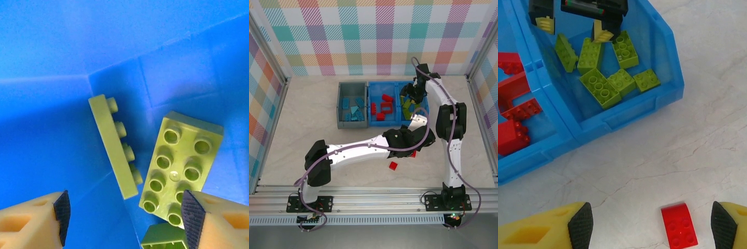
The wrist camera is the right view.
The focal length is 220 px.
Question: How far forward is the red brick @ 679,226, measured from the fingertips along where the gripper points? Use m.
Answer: 0.10

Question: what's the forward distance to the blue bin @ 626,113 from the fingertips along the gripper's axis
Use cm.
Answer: 18

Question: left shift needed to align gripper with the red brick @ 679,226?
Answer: No

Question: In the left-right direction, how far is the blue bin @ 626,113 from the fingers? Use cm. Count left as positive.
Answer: 3

